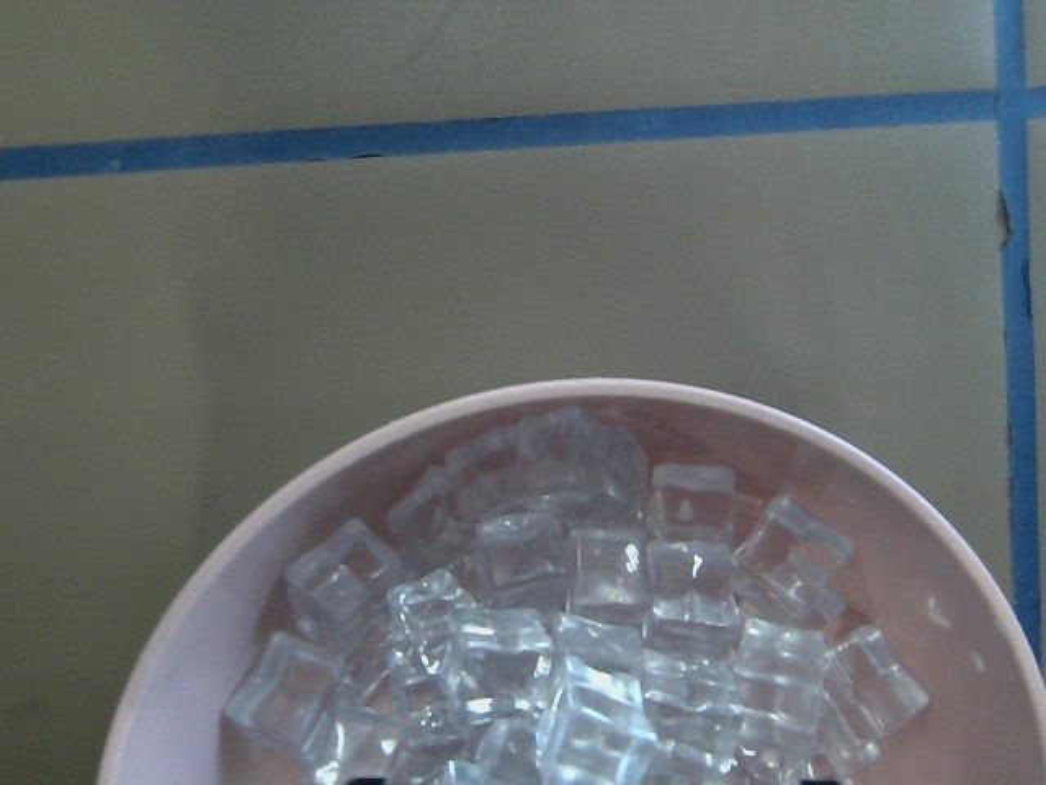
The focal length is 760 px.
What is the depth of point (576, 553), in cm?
19.6
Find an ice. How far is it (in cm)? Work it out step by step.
Location: (608, 589)
Edges: (607, 530), (607, 622)
Size in the image = 622 − 530 = 92 px
True size ≈ 2.4 cm
Distance = focal length × true size / size in the image = 760 × 2.4 / 92 = 19.8 cm
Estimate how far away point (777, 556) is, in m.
0.197
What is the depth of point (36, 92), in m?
0.234
